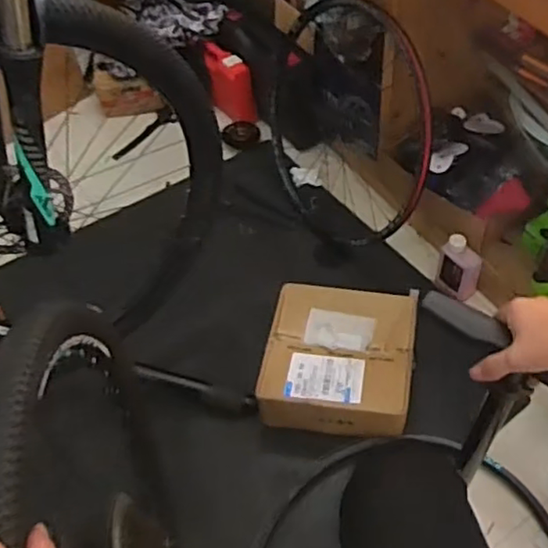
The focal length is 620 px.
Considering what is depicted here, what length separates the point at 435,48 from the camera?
4.381 feet

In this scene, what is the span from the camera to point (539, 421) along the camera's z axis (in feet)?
3.789

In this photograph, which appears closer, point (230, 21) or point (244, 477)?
point (244, 477)

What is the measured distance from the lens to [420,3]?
4.061ft

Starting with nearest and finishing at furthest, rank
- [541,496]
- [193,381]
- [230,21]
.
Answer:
[541,496]
[193,381]
[230,21]

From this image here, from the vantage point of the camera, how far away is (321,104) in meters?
1.570

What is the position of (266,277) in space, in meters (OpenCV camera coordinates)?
(-0.008, 0.011, 1.307)

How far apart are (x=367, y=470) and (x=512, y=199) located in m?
0.740

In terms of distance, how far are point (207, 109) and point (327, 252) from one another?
463mm

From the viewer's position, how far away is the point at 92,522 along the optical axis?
0.791 m

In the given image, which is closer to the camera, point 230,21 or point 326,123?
point 326,123

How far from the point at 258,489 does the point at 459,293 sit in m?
0.644

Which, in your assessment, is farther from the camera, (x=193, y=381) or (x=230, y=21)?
(x=230, y=21)

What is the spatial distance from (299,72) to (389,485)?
117.6 cm

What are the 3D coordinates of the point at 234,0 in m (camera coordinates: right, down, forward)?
(-0.092, -0.737, 1.786)

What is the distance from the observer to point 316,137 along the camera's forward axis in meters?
1.611

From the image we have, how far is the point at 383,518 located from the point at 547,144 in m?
1.072

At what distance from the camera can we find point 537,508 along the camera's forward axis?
3.466ft

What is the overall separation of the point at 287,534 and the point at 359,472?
1.499 feet

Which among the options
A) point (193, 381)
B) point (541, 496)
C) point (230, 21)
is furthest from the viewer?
point (230, 21)

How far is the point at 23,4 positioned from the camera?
0.773m

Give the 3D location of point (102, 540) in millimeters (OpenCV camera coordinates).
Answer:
(-203, 328, 793)

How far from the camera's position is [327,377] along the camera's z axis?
1.174 metres
